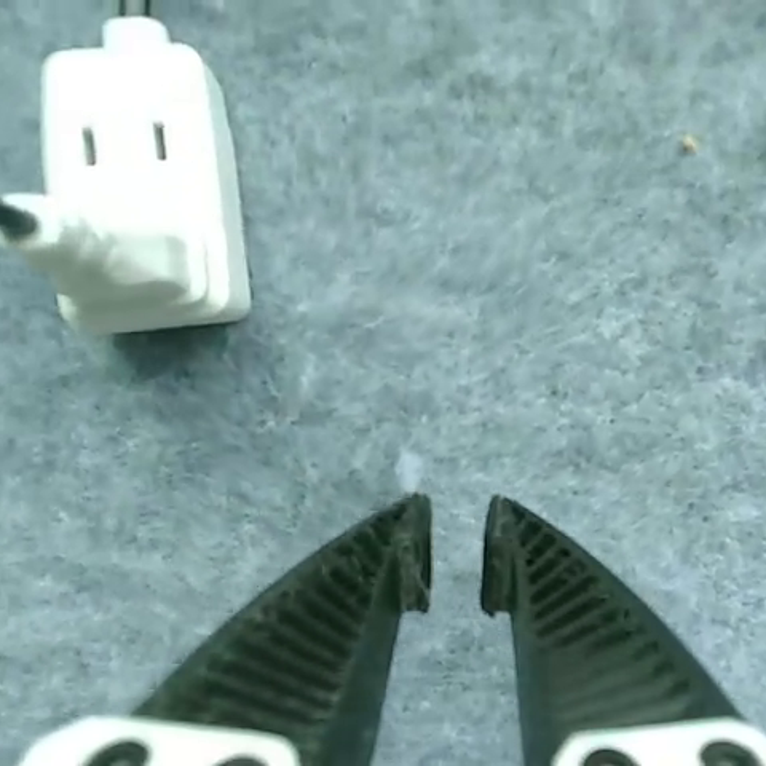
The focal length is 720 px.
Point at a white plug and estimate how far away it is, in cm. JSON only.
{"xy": [138, 246], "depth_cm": 11.2}
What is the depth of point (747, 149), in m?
0.147
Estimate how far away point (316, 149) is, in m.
0.144
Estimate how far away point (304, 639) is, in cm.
9.0
